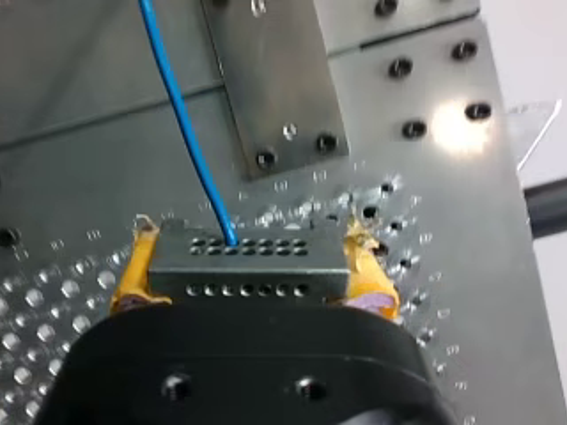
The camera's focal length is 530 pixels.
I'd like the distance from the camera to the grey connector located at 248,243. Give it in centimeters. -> 11.8 centimeters
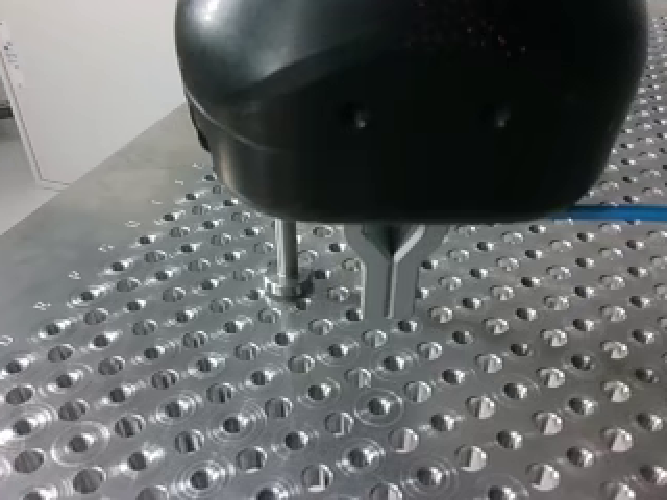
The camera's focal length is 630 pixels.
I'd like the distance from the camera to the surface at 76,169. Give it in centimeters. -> 163.1 centimeters
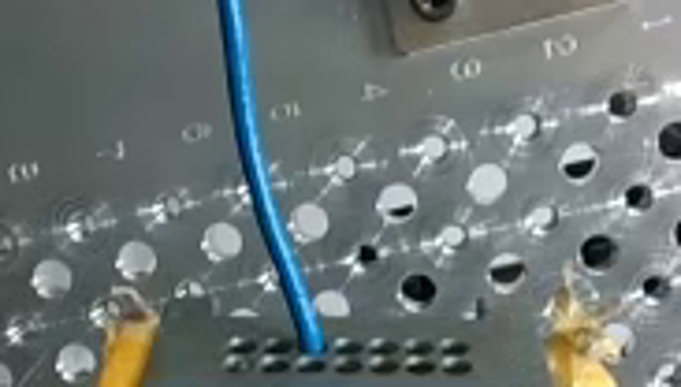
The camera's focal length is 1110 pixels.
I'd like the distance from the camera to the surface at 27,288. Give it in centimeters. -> 25.3 centimeters
